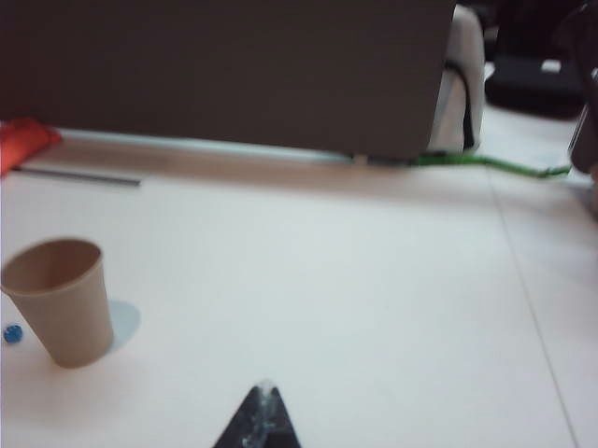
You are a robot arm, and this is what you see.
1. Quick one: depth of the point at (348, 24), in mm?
563 mm
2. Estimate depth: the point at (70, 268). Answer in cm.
38.0 cm
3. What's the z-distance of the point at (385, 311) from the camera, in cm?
42.9 cm
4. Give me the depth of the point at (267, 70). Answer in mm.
618 mm
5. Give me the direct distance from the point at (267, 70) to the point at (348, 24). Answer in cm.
13.1 cm
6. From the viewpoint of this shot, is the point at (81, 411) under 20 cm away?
no
